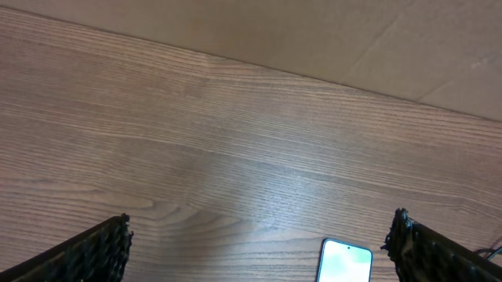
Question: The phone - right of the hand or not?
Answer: yes

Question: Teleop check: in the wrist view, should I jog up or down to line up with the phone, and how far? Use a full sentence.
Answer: In the gripper's frame, the phone sits relative to its pointing line, up or down, at 246 mm down.

